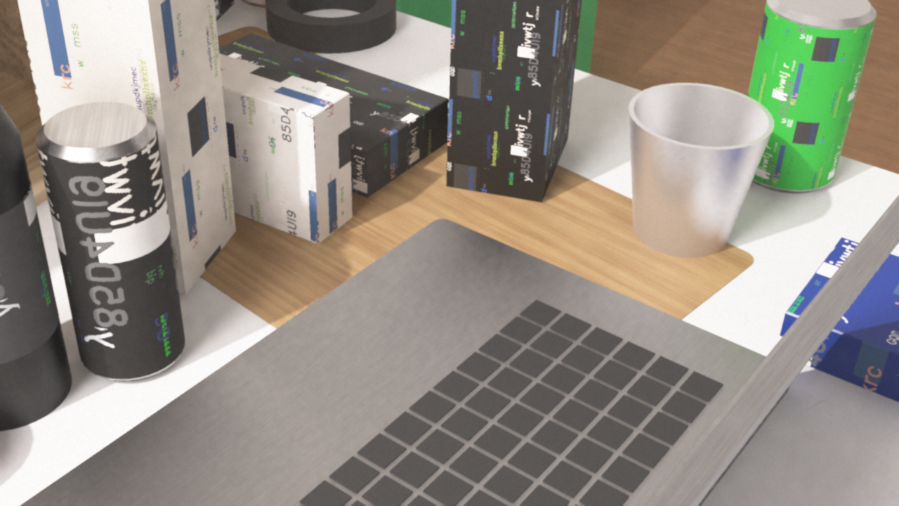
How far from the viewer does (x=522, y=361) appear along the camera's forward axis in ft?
1.853

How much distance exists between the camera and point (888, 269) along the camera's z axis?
2.023 feet

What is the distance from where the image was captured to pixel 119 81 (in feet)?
1.823

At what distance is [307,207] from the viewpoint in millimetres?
658

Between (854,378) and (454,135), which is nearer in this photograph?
(854,378)

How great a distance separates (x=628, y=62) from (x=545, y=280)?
6.298 feet

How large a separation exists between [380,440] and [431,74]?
0.420 meters

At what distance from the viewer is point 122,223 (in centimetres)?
50.9

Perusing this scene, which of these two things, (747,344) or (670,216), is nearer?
(747,344)

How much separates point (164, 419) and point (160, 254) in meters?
0.078

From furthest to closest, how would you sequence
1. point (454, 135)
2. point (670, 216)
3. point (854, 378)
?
point (454, 135) → point (670, 216) → point (854, 378)

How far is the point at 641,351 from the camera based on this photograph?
57.4 cm

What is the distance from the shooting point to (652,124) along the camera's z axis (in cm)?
68.3

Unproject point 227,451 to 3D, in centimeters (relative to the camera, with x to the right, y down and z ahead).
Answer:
(-10.1, 9.0, 50.8)

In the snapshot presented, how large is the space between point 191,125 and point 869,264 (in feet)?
1.288

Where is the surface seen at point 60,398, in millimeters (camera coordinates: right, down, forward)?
(-191, 71, 548)

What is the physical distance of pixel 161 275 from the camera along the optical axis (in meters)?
0.540
